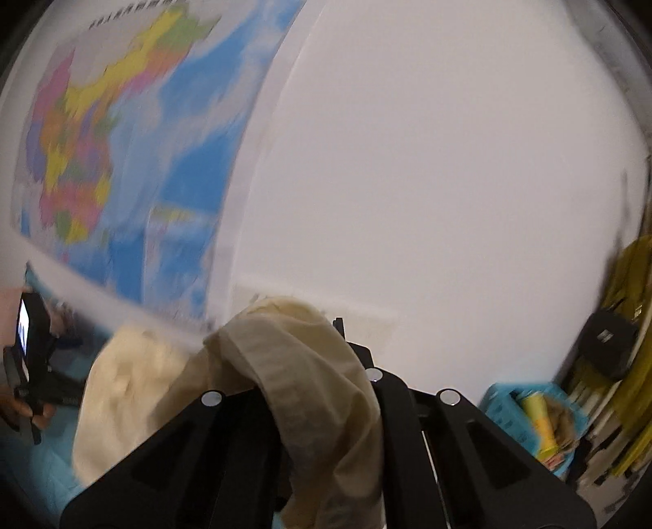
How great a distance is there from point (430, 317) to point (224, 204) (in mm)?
375

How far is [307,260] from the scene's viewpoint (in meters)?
0.364

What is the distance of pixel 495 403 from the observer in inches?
14.09

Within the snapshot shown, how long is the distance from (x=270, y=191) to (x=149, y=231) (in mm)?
227

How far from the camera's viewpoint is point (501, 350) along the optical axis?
0.425 m

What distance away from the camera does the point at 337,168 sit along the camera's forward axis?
0.332 m

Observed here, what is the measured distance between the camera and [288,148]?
1.057 feet

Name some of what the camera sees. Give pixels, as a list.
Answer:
- wall map [122, 142]
- cream garment [294, 366]

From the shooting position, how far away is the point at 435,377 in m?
0.430

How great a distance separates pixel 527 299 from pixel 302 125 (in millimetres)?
527

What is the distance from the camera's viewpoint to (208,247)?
355 millimetres

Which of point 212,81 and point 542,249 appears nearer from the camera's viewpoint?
point 212,81

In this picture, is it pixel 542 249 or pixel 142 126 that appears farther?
pixel 542 249

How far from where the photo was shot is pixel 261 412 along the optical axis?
6.7cm

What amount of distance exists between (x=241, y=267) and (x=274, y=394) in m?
0.318

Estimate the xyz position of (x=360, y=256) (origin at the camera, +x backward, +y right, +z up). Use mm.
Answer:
(-365, 46, 14)

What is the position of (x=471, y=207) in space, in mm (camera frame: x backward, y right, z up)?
(-350, 228, 95)
